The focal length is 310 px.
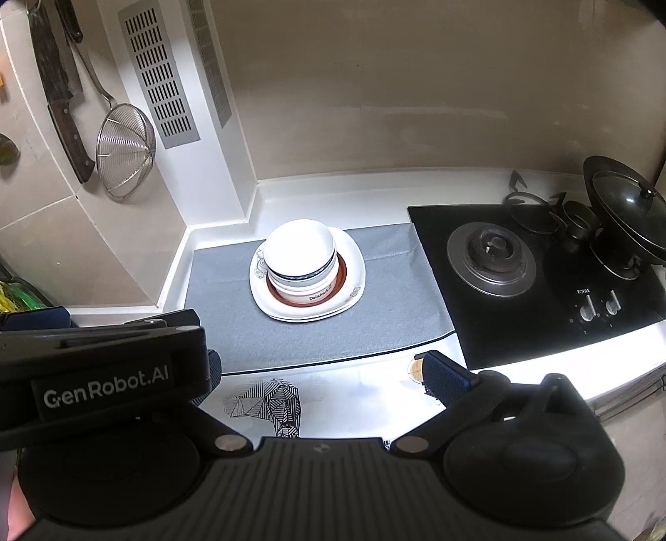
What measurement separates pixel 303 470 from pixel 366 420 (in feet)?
1.39

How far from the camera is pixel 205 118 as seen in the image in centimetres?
47.7

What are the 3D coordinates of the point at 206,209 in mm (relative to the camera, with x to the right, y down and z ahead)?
(-262, -159, 645)

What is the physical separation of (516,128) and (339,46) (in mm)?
477

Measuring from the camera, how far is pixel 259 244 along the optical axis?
0.68 m

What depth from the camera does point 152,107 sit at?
442 mm

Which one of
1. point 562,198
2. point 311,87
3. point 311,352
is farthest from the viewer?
point 562,198

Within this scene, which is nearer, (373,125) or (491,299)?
(491,299)

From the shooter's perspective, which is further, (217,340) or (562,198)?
(562,198)

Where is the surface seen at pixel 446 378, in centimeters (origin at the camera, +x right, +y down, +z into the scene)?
(4.4, 3.6, 10.4)

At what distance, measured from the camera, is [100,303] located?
53.3 centimetres

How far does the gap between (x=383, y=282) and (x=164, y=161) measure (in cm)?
49.9

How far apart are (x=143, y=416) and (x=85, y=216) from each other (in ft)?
1.46

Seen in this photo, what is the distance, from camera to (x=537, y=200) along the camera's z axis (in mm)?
684

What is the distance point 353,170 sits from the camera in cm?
73.9

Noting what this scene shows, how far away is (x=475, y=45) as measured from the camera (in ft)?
1.51

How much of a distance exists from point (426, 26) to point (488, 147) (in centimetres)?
35.0

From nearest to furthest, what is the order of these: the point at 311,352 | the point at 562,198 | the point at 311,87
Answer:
the point at 311,352 → the point at 311,87 → the point at 562,198

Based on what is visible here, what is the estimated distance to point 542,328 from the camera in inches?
18.92

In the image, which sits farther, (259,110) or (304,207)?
(304,207)

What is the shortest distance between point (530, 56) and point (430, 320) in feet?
2.15

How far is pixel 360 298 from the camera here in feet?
1.86

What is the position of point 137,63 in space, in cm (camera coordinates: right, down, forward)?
(-32.5, -38.0, 36.7)
